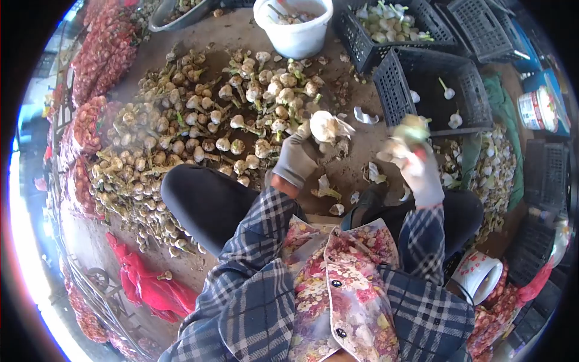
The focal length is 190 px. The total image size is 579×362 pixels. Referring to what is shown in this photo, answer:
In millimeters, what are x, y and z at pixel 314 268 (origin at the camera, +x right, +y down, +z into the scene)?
(30, 153, 315)

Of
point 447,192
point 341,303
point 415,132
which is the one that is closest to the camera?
point 341,303

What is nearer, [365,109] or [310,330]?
[310,330]

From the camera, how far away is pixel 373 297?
0.204 m

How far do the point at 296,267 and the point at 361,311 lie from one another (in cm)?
17.0

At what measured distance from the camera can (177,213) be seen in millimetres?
338

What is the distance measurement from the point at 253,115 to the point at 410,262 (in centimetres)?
70.2

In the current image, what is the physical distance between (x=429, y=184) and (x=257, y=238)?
0.324 meters

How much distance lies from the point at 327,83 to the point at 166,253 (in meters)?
1.257

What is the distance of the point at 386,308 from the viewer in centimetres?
19.1

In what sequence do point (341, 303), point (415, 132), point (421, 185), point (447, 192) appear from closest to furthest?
point (341, 303) < point (415, 132) < point (421, 185) < point (447, 192)

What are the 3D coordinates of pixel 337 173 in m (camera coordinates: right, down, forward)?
(0.152, -0.044, 0.694)

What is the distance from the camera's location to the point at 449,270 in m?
0.482

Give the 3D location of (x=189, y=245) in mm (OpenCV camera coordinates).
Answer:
(-549, 311, 800)

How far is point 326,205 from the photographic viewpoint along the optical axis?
2.332 ft

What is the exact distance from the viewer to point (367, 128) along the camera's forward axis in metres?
0.660

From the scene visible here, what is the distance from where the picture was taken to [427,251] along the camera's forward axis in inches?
10.67

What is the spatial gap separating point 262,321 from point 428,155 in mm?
341

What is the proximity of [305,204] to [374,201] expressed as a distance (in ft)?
0.847

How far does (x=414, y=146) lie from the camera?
10.29 inches

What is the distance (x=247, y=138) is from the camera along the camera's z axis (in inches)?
27.81

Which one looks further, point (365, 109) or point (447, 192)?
point (365, 109)

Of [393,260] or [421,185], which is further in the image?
[393,260]
